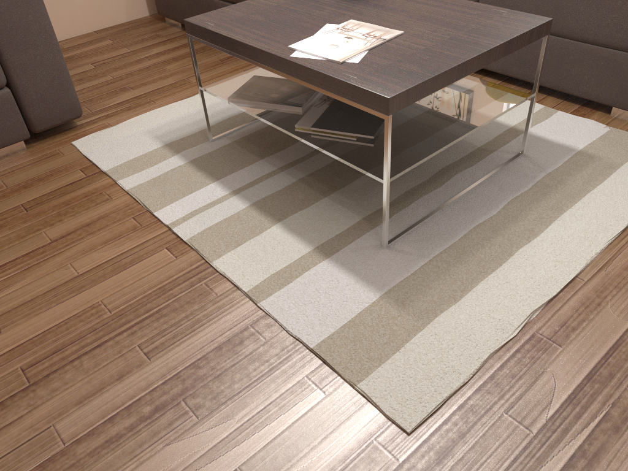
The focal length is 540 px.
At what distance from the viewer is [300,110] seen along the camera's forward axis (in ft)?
6.98

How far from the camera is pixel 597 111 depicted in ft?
8.31

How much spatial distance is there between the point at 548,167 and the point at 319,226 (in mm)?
977

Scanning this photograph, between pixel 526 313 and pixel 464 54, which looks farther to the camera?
pixel 464 54

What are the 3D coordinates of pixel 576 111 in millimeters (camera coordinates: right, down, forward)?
(1227, -579, 2546)

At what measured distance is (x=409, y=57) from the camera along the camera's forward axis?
1730 millimetres

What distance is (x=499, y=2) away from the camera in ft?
8.59

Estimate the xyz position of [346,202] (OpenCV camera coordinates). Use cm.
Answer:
(13, -13, 208)

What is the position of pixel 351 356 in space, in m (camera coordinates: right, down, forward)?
(0.10, 0.34, 1.51)

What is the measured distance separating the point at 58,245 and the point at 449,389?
146 cm

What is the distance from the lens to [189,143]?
8.26ft

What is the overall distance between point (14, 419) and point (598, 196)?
6.67ft

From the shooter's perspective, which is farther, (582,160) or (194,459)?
(582,160)

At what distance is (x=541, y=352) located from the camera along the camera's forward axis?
58.8 inches

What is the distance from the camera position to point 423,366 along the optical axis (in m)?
1.47

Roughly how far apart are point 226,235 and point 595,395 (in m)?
1.25

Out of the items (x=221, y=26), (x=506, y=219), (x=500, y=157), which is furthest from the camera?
(x=500, y=157)

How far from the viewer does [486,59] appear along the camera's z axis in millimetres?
1757

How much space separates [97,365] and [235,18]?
1.41 meters

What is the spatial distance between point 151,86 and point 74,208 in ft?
3.86

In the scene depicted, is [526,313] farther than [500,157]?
No

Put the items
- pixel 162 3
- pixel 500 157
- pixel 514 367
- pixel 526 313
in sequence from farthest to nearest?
pixel 162 3 > pixel 500 157 > pixel 526 313 > pixel 514 367

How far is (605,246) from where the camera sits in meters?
1.80
